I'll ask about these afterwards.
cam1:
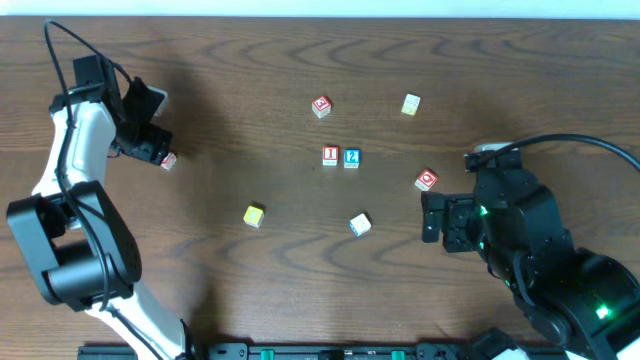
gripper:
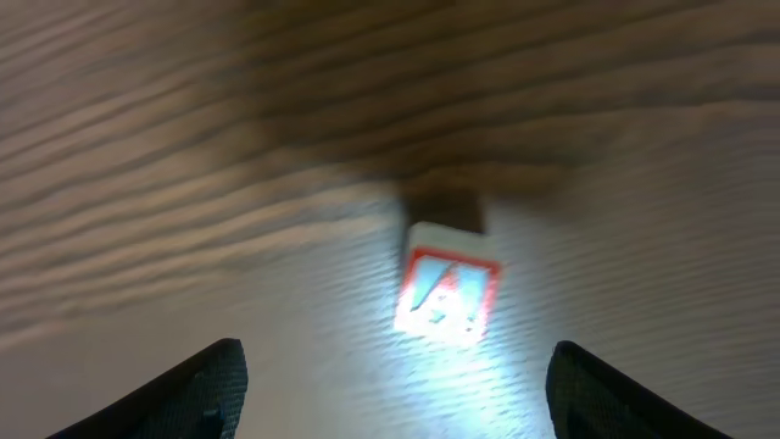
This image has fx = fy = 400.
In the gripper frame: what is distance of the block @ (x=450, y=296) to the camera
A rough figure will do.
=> roughly 13 centimeters
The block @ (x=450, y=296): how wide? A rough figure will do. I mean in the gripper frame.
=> roughly 3 centimeters
